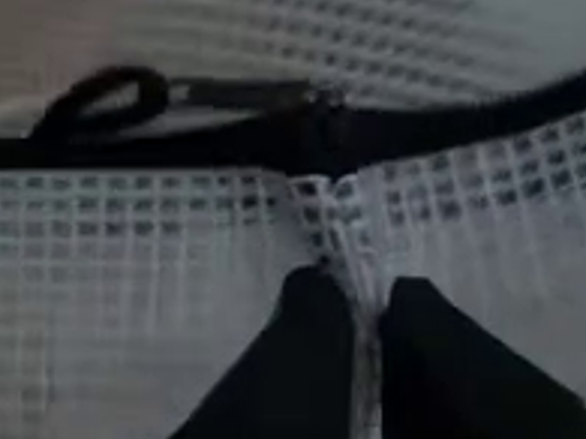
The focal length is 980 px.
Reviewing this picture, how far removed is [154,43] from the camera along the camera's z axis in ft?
0.67

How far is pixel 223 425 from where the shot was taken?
72 mm

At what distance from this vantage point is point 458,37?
193mm

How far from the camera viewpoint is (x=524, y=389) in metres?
0.08

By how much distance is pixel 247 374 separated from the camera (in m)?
0.08

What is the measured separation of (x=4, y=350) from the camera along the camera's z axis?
0.602ft

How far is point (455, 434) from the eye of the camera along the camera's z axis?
74 millimetres
